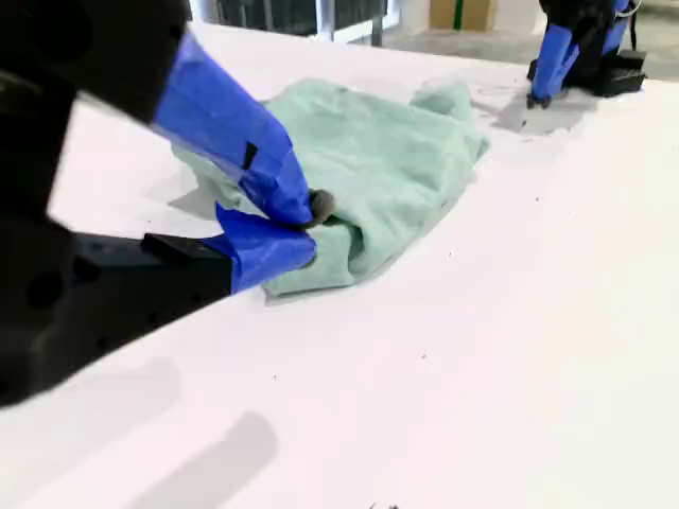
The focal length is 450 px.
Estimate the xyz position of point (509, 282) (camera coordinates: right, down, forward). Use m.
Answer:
(0.067, 0.019, 0.210)

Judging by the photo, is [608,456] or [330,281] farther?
[330,281]

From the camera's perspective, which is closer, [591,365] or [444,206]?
[591,365]

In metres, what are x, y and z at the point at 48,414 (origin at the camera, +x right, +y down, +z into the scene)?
(-0.096, 0.057, 0.143)

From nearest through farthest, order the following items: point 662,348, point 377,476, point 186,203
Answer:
point 377,476, point 662,348, point 186,203

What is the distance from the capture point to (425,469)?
0.132 m

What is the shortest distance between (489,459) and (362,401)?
42 millimetres

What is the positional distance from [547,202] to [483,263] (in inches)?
3.51

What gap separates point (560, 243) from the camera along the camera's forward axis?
241 millimetres

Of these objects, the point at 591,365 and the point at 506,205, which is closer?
the point at 591,365

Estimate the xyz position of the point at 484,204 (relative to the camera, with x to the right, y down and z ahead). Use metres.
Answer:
(0.074, -0.028, 0.278)

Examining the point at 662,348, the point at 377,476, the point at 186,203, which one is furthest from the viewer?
the point at 186,203

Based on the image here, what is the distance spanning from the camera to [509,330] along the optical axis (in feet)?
0.600

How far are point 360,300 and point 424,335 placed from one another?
0.108ft

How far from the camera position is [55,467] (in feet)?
0.423

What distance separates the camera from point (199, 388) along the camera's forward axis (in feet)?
0.502

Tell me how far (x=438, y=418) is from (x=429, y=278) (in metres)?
0.078

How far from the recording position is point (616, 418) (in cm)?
15.0

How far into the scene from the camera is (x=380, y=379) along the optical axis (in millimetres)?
159

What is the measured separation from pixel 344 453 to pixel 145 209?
0.190 m

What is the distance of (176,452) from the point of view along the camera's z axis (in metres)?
0.134

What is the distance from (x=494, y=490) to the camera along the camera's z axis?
0.419 feet

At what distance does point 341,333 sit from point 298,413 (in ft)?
0.129
